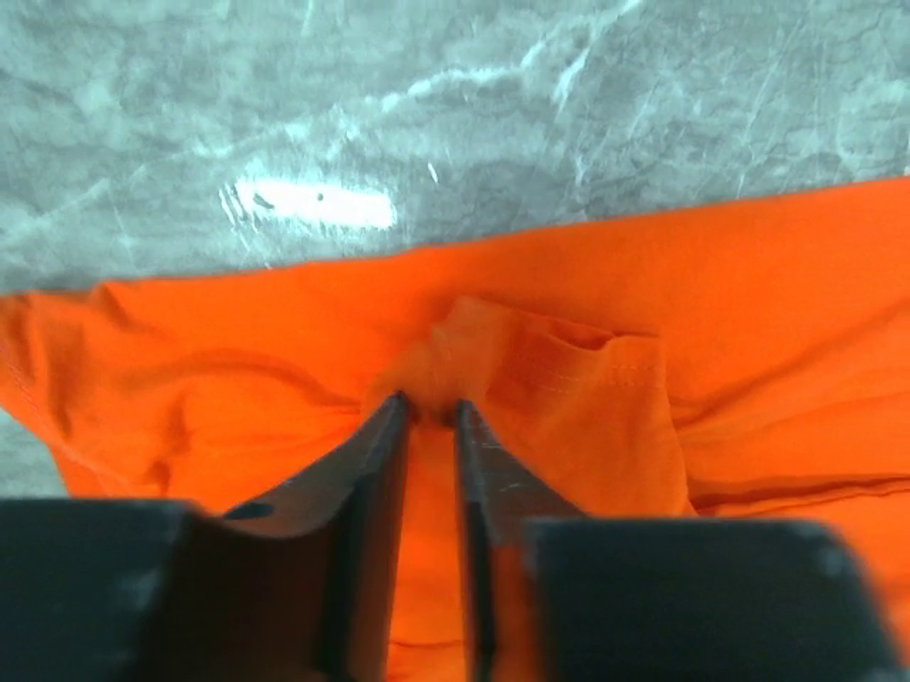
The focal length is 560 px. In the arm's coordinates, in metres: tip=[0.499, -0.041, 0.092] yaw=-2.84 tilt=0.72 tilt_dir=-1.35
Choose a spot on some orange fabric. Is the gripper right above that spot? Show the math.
Orange fabric: pixel (700, 361)
Where the gripper would land: (428, 380)
Gap right in the image ≈ 0.106 m
Gap up in the image ≈ 0.002 m
Image right, in the arm's axes = (cos(yaw), sin(yaw)) = (cos(-2.84), sin(-2.84)) = (-0.955, -0.297)
Image up, in the arm's axes = (-sin(yaw), cos(yaw)) = (0.297, -0.955)
Move = gap right * image right + gap up * image up = 0.106 * (-0.955, -0.297) + 0.002 * (0.297, -0.955) = (-0.101, -0.033) m
New position = tip + move = (0.499, -0.041) + (-0.101, -0.033) = (0.398, -0.074) m
Length of the move = sqrt((-0.101)^2 + (-0.033)^2) = 0.106 m
Lined up (within 0.02 m)? 0.106 >= 0.02, so no
